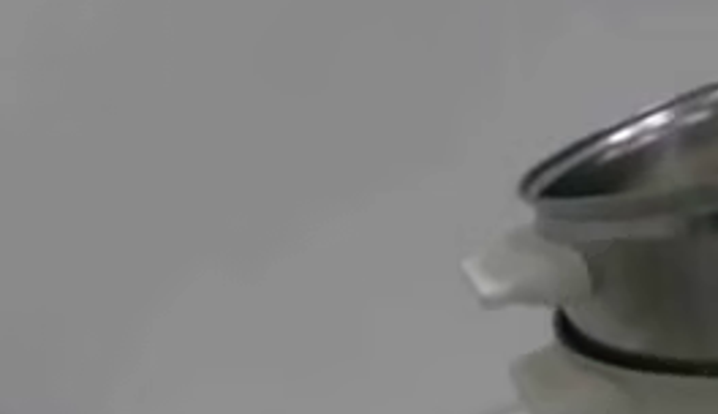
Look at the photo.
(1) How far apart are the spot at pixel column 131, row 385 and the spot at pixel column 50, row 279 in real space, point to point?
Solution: 11.5 cm
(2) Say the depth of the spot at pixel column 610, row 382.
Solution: 39.4 cm
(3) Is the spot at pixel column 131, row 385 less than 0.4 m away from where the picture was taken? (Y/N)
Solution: N
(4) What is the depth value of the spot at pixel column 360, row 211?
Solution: 74.5 cm
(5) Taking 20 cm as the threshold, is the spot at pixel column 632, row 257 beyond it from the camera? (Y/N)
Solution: Y
